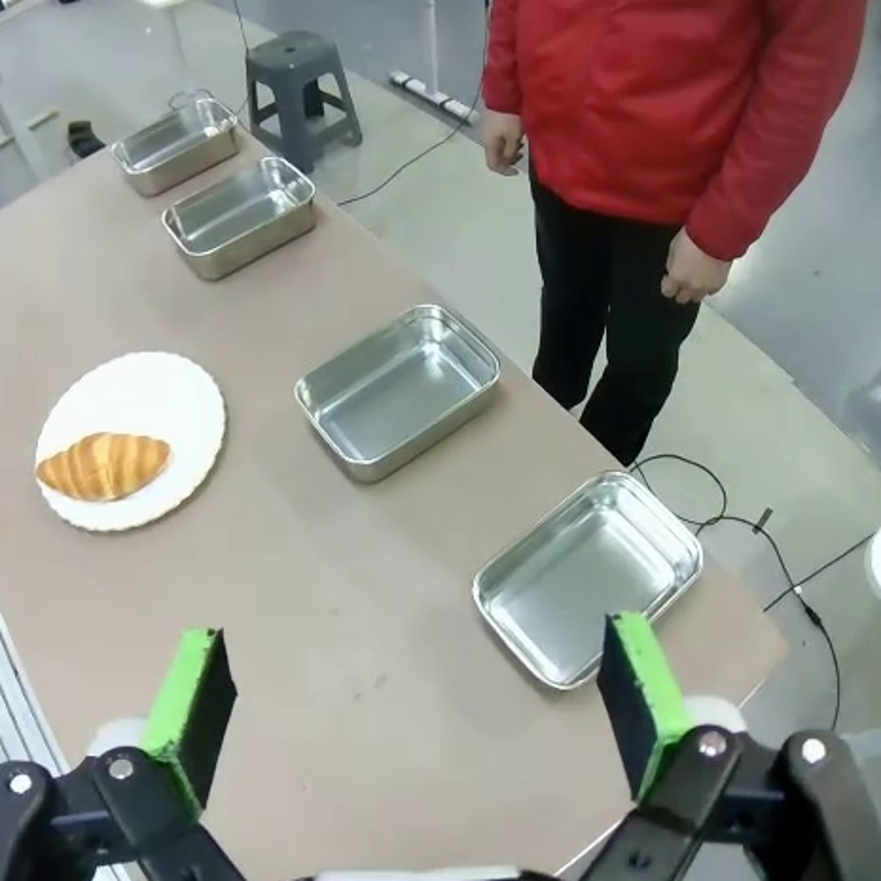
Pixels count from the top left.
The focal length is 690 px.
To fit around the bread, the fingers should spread 7.0 cm.
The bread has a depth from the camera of 65.3 cm.
